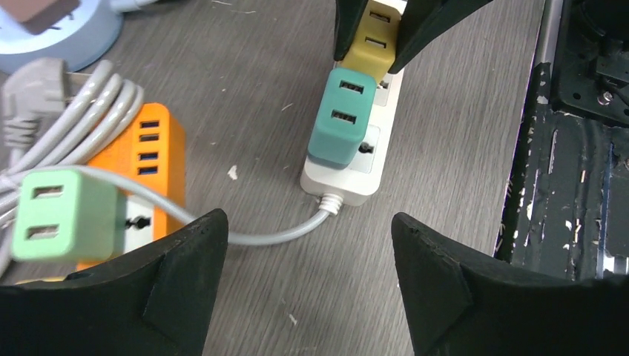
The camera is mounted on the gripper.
the yellow plug near column 370, row 57 L-R distance from jaws: Right by 32 millimetres.
the teal plug near column 341, row 122 camera range: 158 millimetres.
lateral correction for the teal plug near column 341, row 122: Right.
gripper advance to level with the yellow plug near column 370, row 57: 75 millimetres.
